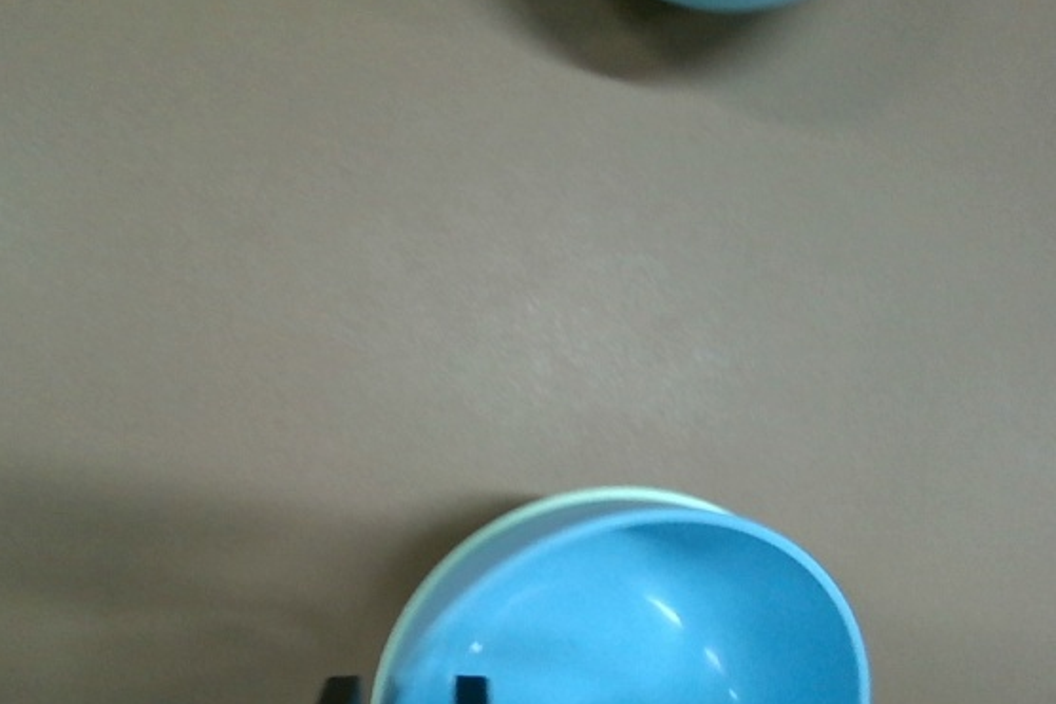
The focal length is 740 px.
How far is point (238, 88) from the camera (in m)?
0.236
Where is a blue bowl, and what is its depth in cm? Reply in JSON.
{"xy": [652, 636], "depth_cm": 22.3}
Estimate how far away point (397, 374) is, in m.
0.246
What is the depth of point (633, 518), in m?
0.184
